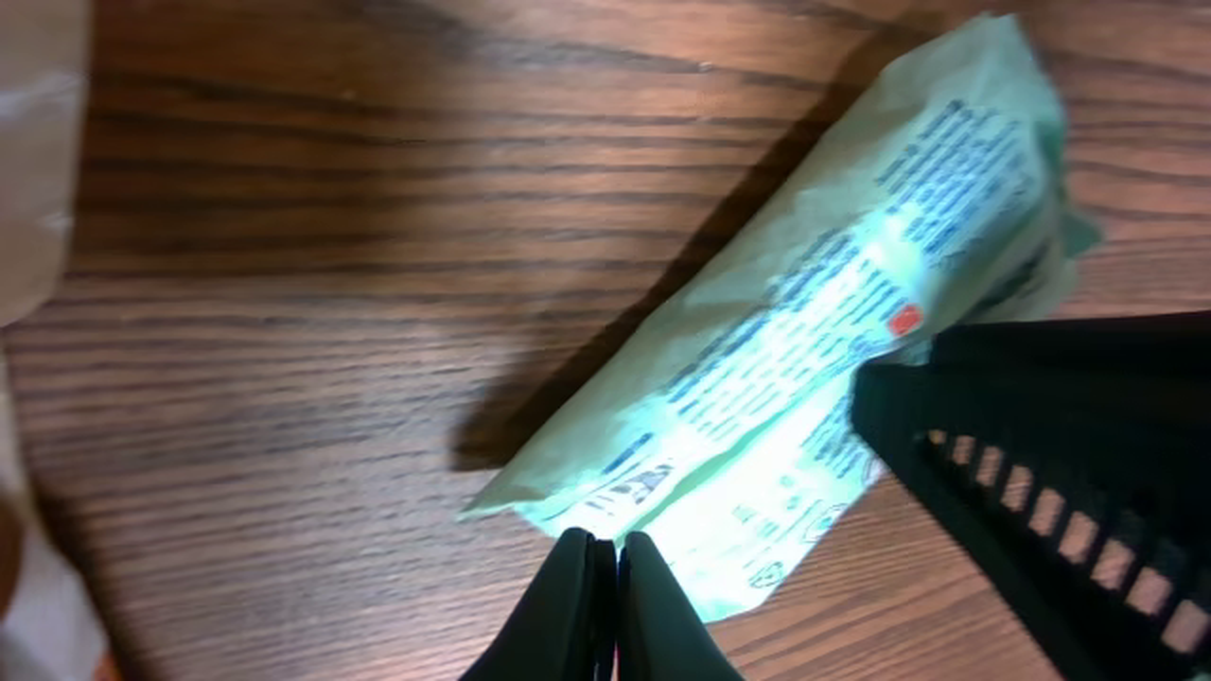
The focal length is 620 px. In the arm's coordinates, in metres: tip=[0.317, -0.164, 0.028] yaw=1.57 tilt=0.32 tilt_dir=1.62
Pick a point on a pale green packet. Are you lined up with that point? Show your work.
Pale green packet: at (918, 233)
Where the gripper would land: (572, 492)
Gap right in the picture ≈ 0.054 m
Gap up in the picture ≈ 0.046 m
Picture right, in the arm's axes = (cos(yaw), sin(yaw)) = (cos(1.57), sin(1.57)) = (0.001, 1.000)
Picture up, in the arm's axes = (-sin(yaw), cos(yaw)) = (-1.000, 0.001)
Move = gap right × picture right + gap up × picture up = 0.054 × (0.001, 1.000) + 0.046 × (-1.000, 0.001) = (-0.046, 0.054) m
New position = tip + move = (0.317, -0.164) + (-0.046, 0.054) = (0.271, -0.110) m
Distance to move = √((-0.046)² + 0.054²) = 0.071 m
Lined up (within 0.02 m)? 0.071 ≥ 0.02, so no
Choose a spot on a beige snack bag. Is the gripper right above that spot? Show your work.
Beige snack bag: at (52, 634)
Where the gripper would land: (572, 492)
Gap right in the picture ≈ -0.084 m
Gap up in the picture ≈ -0.013 m
Picture right, in the arm's axes = (cos(yaw), sin(yaw)) = (cos(1.57), sin(1.57)) = (0.001, 1.000)
Picture up, in the arm's axes = (-sin(yaw), cos(yaw)) = (-1.000, 0.001)
Move = gap right × picture right + gap up × picture up = -0.084 × (0.001, 1.000) + (-0.013) × (-1.000, 0.001) = (0.013, -0.084) m
New position = tip + move = (0.317, -0.164) + (0.013, -0.084) = (0.330, -0.248) m
Distance to move = √(0.013² + (-0.084)²) = 0.085 m
Lined up (within 0.02 m)? 0.085 ≥ 0.02, so no
